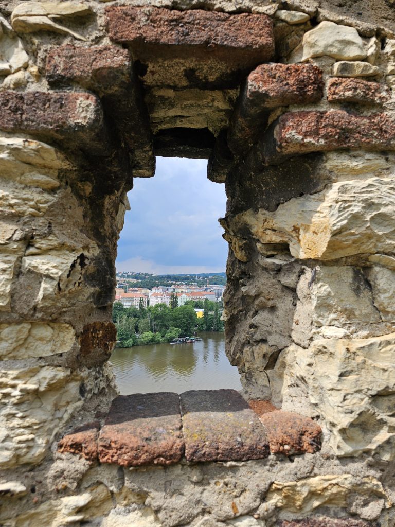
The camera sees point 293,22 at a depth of 650 mm.
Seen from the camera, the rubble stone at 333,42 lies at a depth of 643 mm.
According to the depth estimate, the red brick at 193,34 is 618 mm from the camera.
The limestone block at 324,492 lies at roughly 629 mm from the camera.
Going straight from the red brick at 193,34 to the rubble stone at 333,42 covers 246 mm.
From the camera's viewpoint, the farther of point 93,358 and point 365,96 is point 93,358.
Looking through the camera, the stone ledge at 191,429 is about 648 mm away.
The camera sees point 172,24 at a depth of 617 mm.
